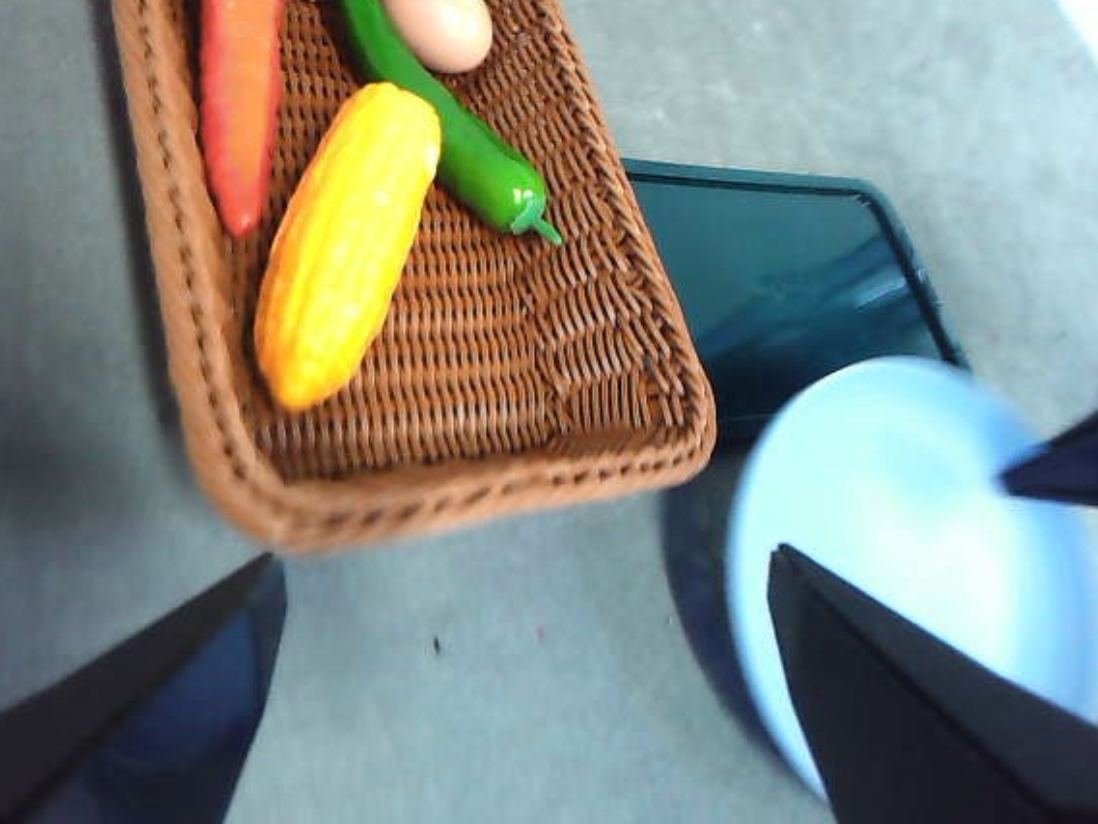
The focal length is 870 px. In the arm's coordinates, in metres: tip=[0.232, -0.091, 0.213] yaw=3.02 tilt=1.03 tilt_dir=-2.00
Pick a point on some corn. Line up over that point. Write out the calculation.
Corn: at (344, 242)
Spot straight below the gripper: (252, 789)
Gap right in the image: about -0.010 m, after correcting for the viewing angle (in raw pixels, the point is right of the landing spot)
Gap up in the image: about 0.162 m
Image right, in the arm's axes = (cos(yaw), sin(yaw)) = (cos(3.02), sin(3.02)) = (-0.993, 0.121)
Image up, in the arm's axes = (-sin(yaw), cos(yaw)) = (-0.121, -0.993)
Move = gap right * image right + gap up * image up = -0.010 * (-0.993, 0.121) + 0.162 * (-0.121, -0.993) = (-0.010, -0.162) m
Goal = tip + move = (0.232, -0.091) + (-0.010, -0.162) = (0.222, -0.253) m
Length of the move = sqrt((-0.010)^2 + (-0.162)^2) = 0.162 m
Already lined up (within 0.02 m)? 0.162 >= 0.02, so no
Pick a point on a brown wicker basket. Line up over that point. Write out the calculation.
Brown wicker basket: at (477, 479)
Spot straight below the gripper: (252, 789)
Gap right in the image: about 0.042 m
Gap up in the image: about 0.082 m
Image right, in the arm's axes = (cos(yaw), sin(yaw)) = (cos(3.02), sin(3.02)) = (-0.993, 0.121)
Image up, in the arm's axes = (-sin(yaw), cos(yaw)) = (-0.121, -0.993)
Move = gap right * image right + gap up * image up = 0.042 * (-0.993, 0.121) + 0.082 * (-0.121, -0.993) = (-0.052, -0.076) m
Goal = tip + move = (0.232, -0.091) + (-0.052, -0.076) = (0.180, -0.167) m
Length of the move = sqrt((-0.052)^2 + (-0.076)^2) = 0.092 m
Already lined up (within 0.02 m)? 0.092 >= 0.02, so no
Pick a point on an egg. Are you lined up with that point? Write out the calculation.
Egg: at (435, 10)
Spot straight below the gripper: (252, 789)
Gap right in the image: about 0.015 m
Gap up in the image: about 0.310 m
Image right, in the arm's axes = (cos(yaw), sin(yaw)) = (cos(3.02), sin(3.02)) = (-0.993, 0.121)
Image up, in the arm's axes = (-sin(yaw), cos(yaw)) = (-0.121, -0.993)
Move = gap right * image right + gap up * image up = 0.015 * (-0.993, 0.121) + 0.310 * (-0.121, -0.993) = (-0.052, -0.306) m
Goal = tip + move = (0.232, -0.091) + (-0.052, -0.306) = (0.180, -0.397) m
Length of the move = sqrt((-0.052)^2 + (-0.306)^2) = 0.310 m
Lined up (within 0.02 m)? 0.310 >= 0.02, so no
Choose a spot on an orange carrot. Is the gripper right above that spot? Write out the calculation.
Orange carrot: at (240, 53)
Spot straight below the gripper: (252, 789)
Gap right in the image: about -0.058 m
Gap up in the image: about 0.238 m
Image right, in the arm's axes = (cos(yaw), sin(yaw)) = (cos(3.02), sin(3.02)) = (-0.993, 0.121)
Image up, in the arm's axes = (-sin(yaw), cos(yaw)) = (-0.121, -0.993)
Move = gap right * image right + gap up * image up = -0.058 * (-0.993, 0.121) + 0.238 * (-0.121, -0.993) = (0.029, -0.243) m
Goal = tip + move = (0.232, -0.091) + (0.029, -0.243) = (0.261, -0.334) m
Length of the move = sqrt(0.029^2 + (-0.243)^2) = 0.245 m
Lined up (within 0.02 m)? 0.245 >= 0.02, so no
